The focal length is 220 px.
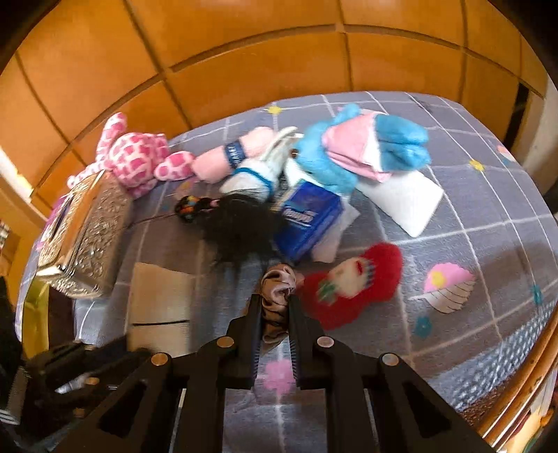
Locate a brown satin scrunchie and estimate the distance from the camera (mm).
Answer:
[277,289], 117 mm

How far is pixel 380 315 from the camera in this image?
0.15 m

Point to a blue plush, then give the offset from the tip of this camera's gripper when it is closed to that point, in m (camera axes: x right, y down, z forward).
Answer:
(349,153), offset (0.063, -0.113, 0.035)

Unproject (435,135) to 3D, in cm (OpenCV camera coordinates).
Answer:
(27.1, -18.2, 25.1)

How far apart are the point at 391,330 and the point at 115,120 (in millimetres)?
479

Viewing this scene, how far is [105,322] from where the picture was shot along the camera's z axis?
0.21 m

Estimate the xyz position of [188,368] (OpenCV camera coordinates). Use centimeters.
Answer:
(-3.3, 4.8, 6.7)

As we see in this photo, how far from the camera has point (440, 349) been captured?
12.1 cm

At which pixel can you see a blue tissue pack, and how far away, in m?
(307, 216), 0.182 m

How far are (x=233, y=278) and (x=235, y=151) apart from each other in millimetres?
172

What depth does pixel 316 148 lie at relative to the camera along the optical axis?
0.632 ft

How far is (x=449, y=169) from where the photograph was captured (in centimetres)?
21.1

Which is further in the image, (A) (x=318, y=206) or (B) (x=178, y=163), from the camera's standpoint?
(B) (x=178, y=163)

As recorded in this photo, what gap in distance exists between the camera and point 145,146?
26.4 centimetres

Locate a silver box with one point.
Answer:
[84, 237]

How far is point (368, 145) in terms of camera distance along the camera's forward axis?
5.91 inches

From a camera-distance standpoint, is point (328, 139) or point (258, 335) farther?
point (328, 139)

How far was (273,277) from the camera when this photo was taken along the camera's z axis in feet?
0.41

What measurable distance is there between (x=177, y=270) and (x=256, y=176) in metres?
0.14

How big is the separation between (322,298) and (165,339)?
14.1cm

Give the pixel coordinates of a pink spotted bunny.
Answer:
(136,157)

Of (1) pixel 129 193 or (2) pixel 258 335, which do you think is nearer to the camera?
(2) pixel 258 335

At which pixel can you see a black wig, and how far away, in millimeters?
(241,227), 175 millimeters
